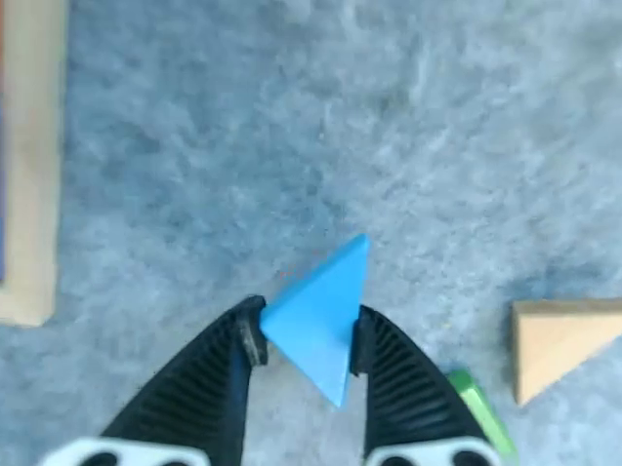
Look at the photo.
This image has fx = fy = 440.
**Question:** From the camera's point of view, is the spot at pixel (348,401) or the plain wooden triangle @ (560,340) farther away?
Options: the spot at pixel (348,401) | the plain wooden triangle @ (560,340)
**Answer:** the spot at pixel (348,401)

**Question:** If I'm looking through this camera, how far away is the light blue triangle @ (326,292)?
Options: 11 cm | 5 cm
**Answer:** 11 cm

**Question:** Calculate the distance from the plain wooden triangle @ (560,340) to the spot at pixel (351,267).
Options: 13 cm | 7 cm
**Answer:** 7 cm

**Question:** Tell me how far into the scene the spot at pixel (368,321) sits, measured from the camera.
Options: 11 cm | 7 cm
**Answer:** 11 cm

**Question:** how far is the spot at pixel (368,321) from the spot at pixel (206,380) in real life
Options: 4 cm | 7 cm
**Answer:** 4 cm

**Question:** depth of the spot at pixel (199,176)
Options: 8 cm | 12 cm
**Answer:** 12 cm

